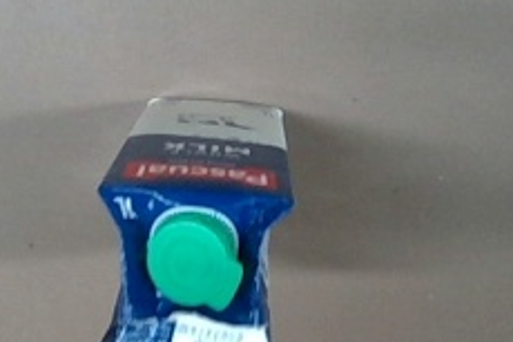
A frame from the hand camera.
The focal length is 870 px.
I'm wondering whether the green cap @ (195, 269) is less wide than 0.05 m.
Yes.
Now find how far the dark-blue gable-top milk carton @ (195, 191) is from the green cap @ (195, 269).
About 0.029 m.
